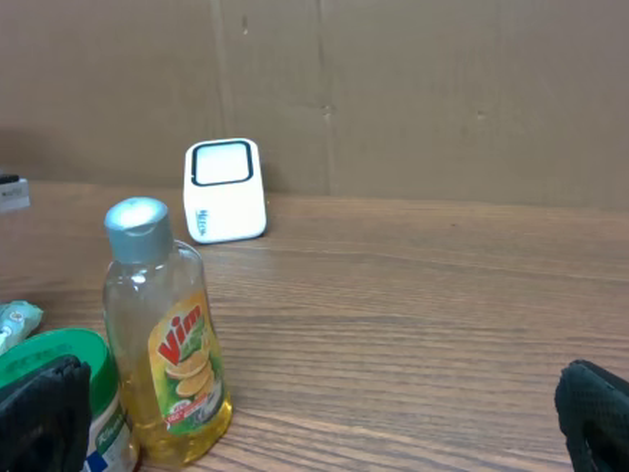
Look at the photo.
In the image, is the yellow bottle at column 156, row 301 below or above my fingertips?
Above.
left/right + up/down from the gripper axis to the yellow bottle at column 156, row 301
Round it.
Left: 9 centimeters, down: 7 centimeters.
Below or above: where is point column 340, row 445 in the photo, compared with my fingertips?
Below.
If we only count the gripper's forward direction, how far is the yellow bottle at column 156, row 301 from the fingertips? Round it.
Around 13 centimeters.
